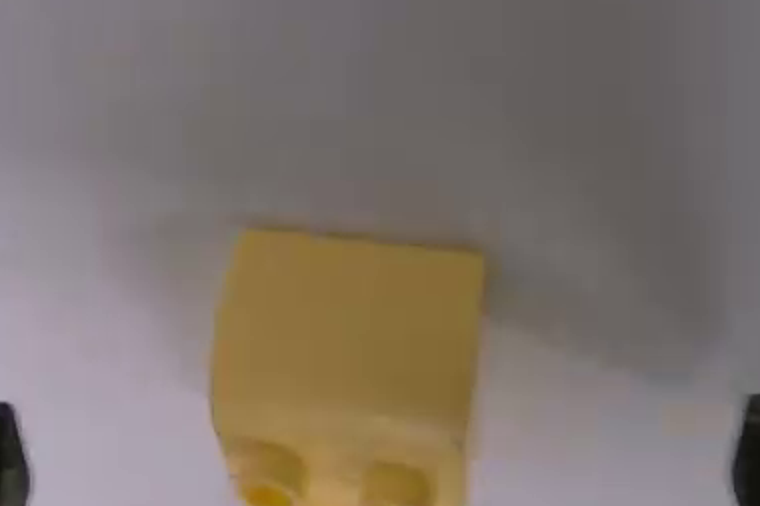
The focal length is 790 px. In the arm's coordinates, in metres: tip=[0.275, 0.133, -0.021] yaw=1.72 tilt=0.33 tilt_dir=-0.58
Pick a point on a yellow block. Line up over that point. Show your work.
Yellow block: at (347, 351)
Going straight down, the gripper lands at: (382, 444)
Gap right in the picture: about -0.005 m
Gap up in the picture: about 0.013 m
Picture right, in the arm's axes = (cos(yaw), sin(yaw)) = (cos(1.72), sin(1.72)) = (-0.149, 0.989)
Picture up, in the arm's axes = (-sin(yaw), cos(yaw)) = (-0.989, -0.149)
Move = gap right * picture right + gap up * picture up = -0.005 * (-0.149, 0.989) + 0.013 * (-0.989, -0.149) = (-0.012, -0.007) m
Goal = tip + move = (0.275, 0.133) + (-0.012, -0.007) = (0.263, 0.126) m
Length of the move = sqrt((-0.012)^2 + (-0.007)^2) = 0.014 m
Lined up before moving (within 0.02 m)? 0.014 < 0.02, so yes
